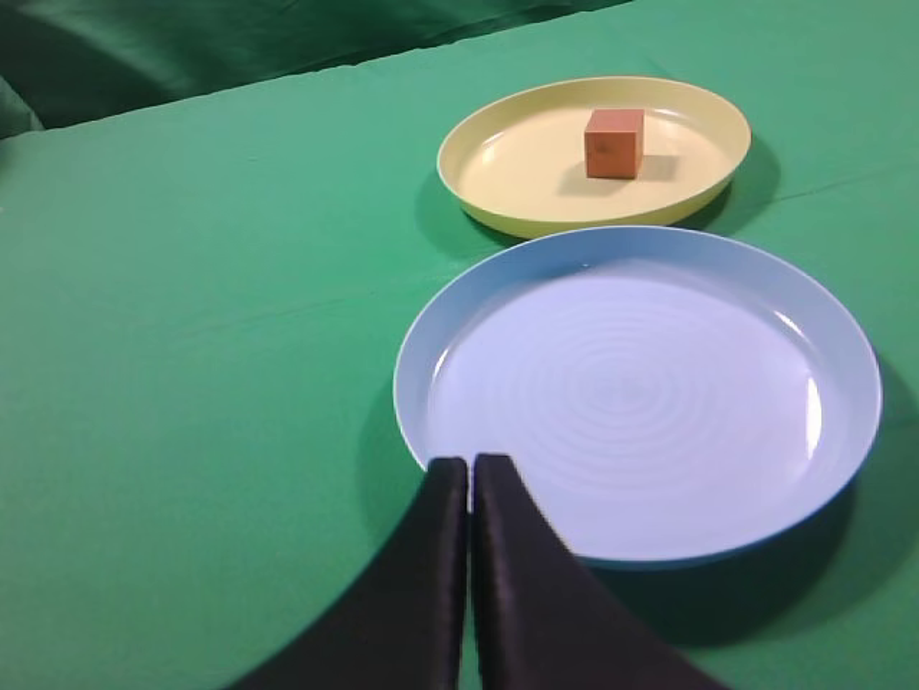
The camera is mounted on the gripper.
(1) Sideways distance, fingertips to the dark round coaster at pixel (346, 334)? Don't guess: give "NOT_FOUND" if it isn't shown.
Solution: NOT_FOUND
